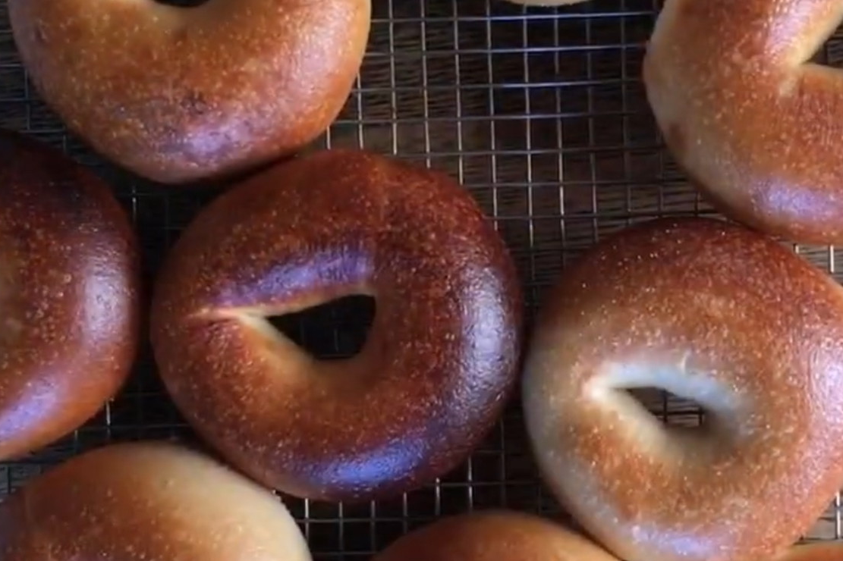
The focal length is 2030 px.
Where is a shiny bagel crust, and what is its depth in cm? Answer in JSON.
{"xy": [327, 260], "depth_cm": 56.7}
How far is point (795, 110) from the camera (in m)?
0.559
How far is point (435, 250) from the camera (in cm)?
56.6
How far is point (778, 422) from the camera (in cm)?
56.0
